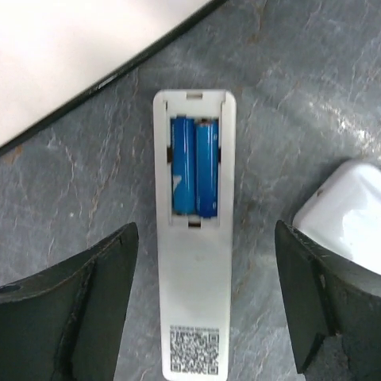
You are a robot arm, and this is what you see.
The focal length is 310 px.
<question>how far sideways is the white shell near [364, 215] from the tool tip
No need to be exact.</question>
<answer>Right: 7 cm</answer>
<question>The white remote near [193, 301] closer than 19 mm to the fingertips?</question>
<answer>No</answer>
